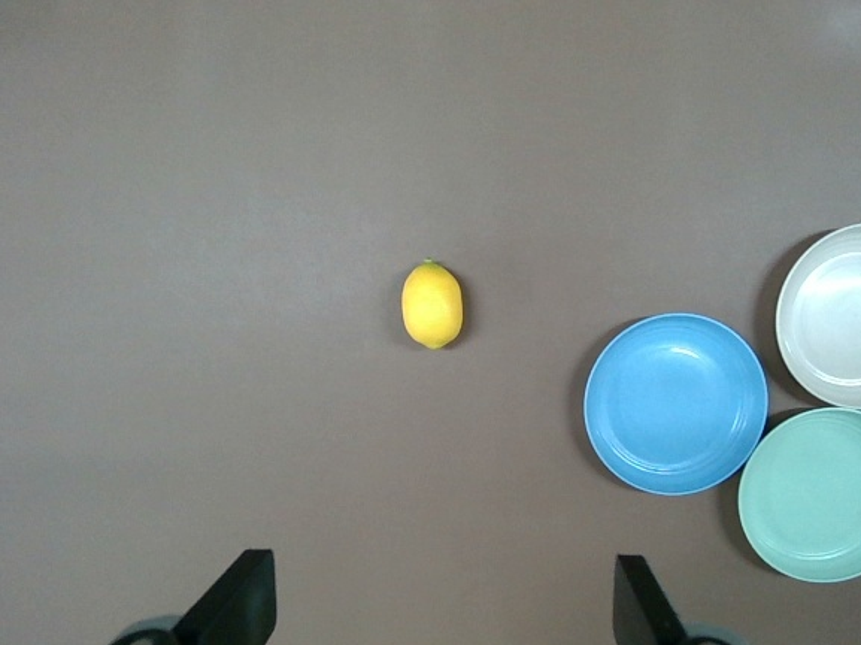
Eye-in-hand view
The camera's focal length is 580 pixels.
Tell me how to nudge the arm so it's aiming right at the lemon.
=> left by 0.039 m and up by 0.083 m
